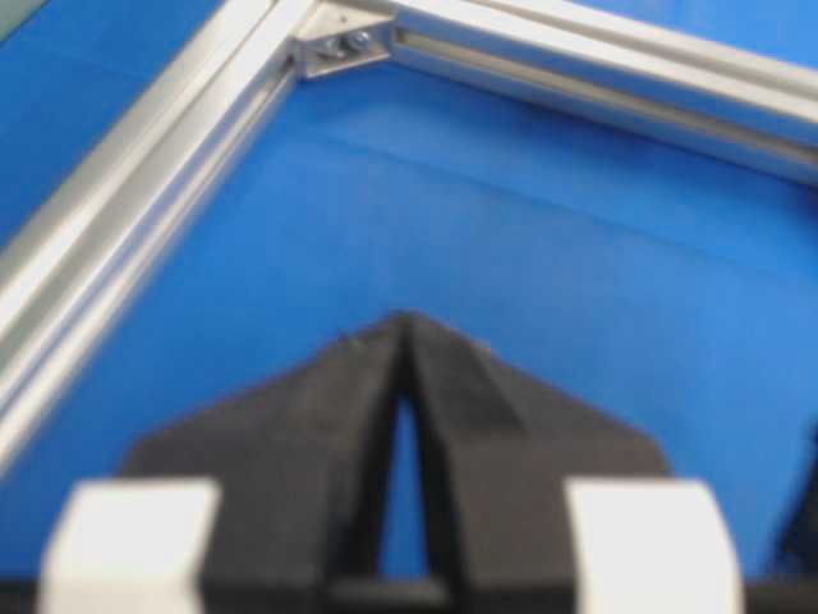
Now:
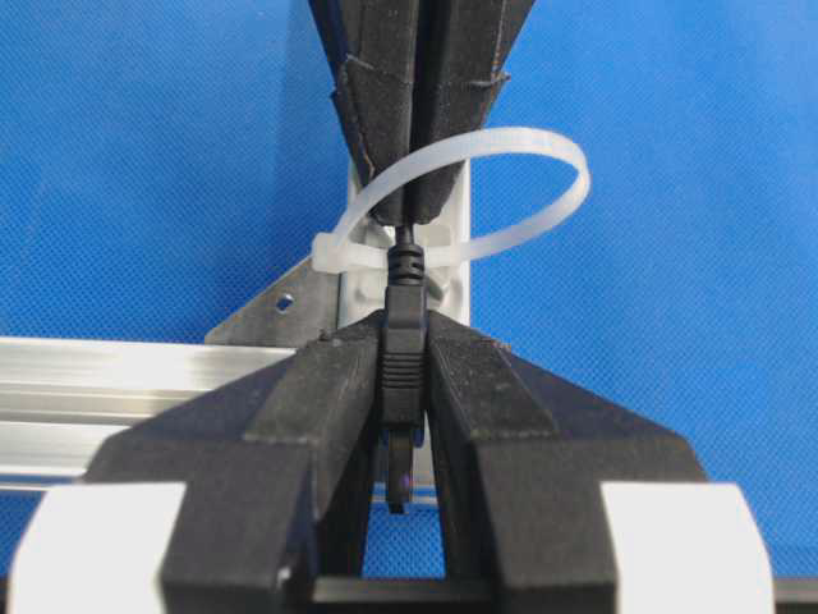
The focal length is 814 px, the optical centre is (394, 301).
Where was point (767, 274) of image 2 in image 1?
out of view
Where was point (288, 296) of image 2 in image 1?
out of view
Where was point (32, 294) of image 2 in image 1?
out of view
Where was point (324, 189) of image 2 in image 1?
out of view
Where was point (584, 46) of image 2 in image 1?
out of view
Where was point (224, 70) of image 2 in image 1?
out of view
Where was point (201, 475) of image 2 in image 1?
on the gripper
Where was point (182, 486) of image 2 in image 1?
on the gripper
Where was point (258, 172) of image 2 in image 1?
out of view
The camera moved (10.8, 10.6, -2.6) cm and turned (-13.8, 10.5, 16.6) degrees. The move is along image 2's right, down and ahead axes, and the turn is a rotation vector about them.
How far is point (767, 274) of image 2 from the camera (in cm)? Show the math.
Same point in image 1: out of view, so can't triangulate
Depth: about 21.5 cm
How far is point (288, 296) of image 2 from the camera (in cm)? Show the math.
Same point in image 1: out of view, so can't triangulate
Depth: about 18.0 cm
